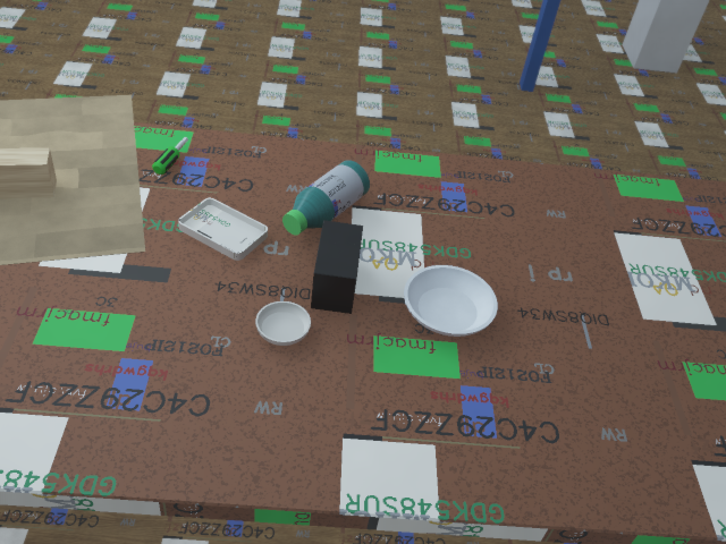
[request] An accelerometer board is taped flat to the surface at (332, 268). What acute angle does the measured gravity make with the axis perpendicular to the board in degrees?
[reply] ~0°
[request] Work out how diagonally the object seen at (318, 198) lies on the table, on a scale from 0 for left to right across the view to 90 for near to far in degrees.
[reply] ~54°
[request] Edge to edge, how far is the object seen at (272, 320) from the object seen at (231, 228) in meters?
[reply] ~0.093 m
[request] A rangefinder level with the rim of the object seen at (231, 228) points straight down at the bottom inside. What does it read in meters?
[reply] ~0.010 m
